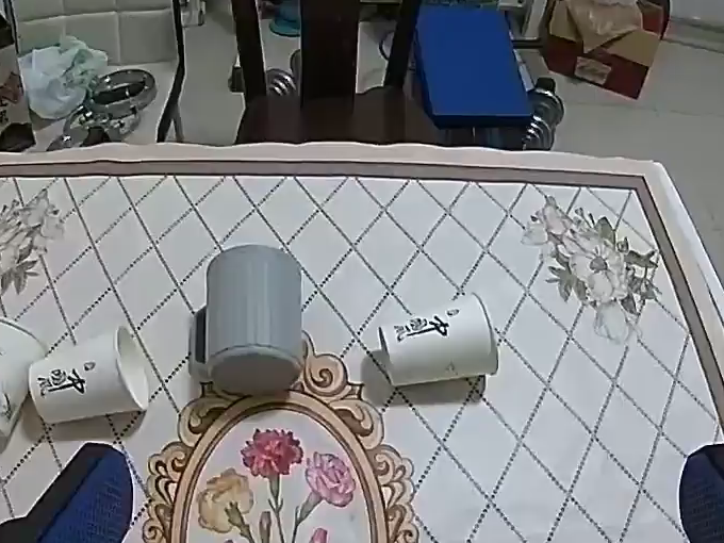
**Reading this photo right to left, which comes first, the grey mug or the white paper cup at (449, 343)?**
The white paper cup.

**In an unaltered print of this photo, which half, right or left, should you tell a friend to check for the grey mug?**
Left.

